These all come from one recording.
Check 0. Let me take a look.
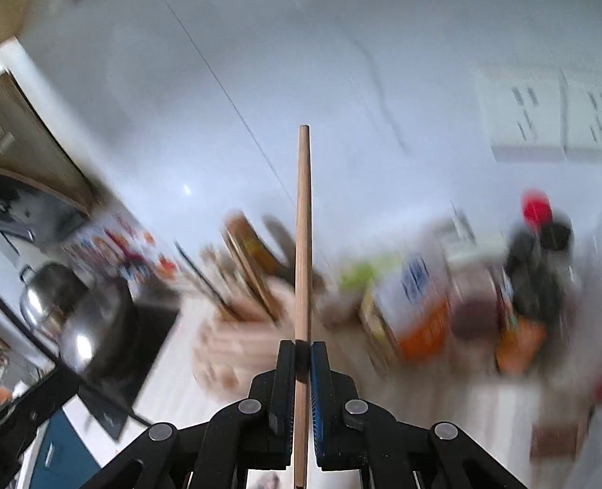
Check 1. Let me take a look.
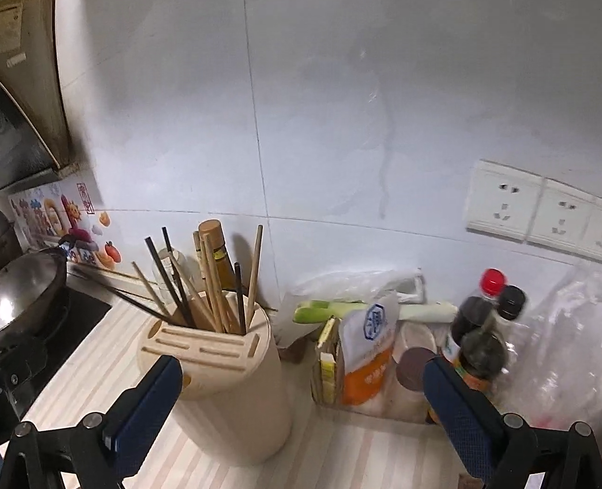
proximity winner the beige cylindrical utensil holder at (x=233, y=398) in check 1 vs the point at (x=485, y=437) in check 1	the point at (x=485, y=437) in check 1
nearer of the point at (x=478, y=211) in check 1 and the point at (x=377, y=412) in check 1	the point at (x=478, y=211) in check 1
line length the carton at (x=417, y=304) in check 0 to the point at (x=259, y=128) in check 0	27 cm
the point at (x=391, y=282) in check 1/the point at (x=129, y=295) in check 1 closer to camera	the point at (x=391, y=282) in check 1
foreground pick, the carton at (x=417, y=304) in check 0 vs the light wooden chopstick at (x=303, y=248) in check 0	the light wooden chopstick
